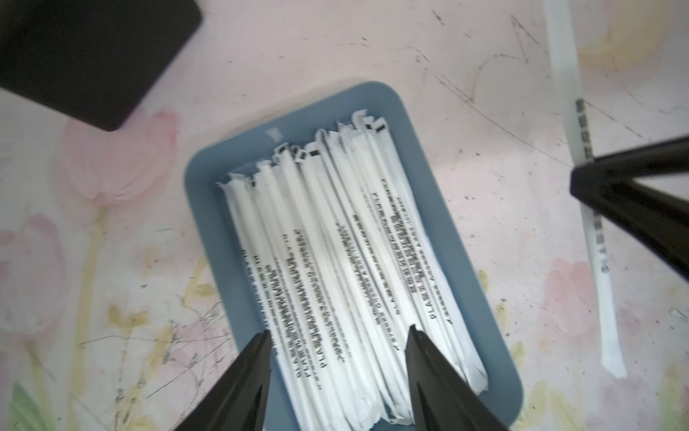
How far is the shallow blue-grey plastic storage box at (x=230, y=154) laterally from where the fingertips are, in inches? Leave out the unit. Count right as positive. -3.9
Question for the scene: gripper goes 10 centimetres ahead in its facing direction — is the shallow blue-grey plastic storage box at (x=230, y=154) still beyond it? Yes.
